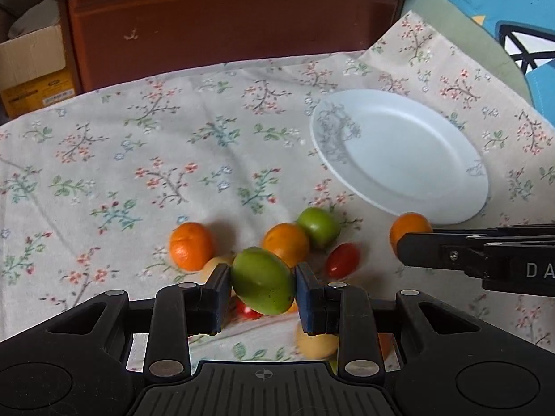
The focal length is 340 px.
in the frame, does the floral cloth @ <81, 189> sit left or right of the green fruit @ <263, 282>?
left

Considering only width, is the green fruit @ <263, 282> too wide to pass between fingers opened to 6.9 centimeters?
No

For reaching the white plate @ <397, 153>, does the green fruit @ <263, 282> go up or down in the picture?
up

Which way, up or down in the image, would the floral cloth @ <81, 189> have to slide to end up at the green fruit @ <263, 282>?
down

